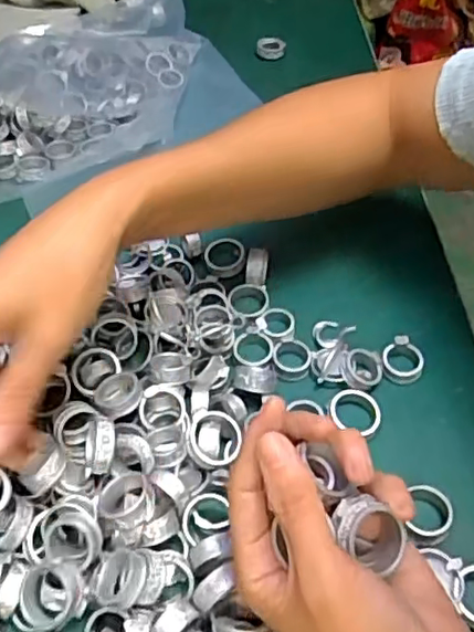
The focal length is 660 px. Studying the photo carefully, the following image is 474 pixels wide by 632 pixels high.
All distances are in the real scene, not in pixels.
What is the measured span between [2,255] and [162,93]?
33.6 centimetres

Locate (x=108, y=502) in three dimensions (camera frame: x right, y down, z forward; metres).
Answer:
(-0.061, 0.087, 0.331)

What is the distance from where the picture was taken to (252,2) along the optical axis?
716 mm

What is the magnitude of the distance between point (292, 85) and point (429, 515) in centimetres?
43.6

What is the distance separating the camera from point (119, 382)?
1.216 feet

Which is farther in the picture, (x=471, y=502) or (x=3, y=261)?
(x=471, y=502)

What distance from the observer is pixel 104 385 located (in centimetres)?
36.9

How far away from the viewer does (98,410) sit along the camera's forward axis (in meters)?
0.35

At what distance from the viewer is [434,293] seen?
434mm

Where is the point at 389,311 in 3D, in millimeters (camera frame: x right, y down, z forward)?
(97, -4, 426)

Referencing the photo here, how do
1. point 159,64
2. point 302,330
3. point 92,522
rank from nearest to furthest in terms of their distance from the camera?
point 92,522, point 302,330, point 159,64

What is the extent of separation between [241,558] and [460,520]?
0.398 ft

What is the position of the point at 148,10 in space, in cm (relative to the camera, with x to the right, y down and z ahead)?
(-9.4, -32.4, 67.0)

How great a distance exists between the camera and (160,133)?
1.799ft

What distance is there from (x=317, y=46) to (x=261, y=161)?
0.36 metres

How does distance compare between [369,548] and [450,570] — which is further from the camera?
[450,570]

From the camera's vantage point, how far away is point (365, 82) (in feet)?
1.25

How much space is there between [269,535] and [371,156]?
215 millimetres

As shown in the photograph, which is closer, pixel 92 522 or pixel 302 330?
pixel 92 522

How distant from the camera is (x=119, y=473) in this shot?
0.34 metres

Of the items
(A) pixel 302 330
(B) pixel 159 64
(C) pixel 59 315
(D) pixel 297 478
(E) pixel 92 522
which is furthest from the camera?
(B) pixel 159 64

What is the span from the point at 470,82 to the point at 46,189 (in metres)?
0.33

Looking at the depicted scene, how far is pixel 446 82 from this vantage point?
343 millimetres
